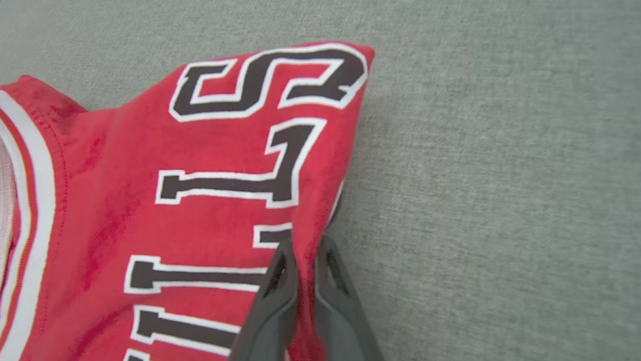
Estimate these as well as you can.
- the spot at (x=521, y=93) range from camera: 122 millimetres
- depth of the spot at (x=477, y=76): 130 millimetres
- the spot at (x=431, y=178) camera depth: 118 millimetres
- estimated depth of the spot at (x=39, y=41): 297 millimetres
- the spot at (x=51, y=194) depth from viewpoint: 146 millimetres
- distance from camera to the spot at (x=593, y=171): 104 millimetres
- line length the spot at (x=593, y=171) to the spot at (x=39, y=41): 417 millimetres
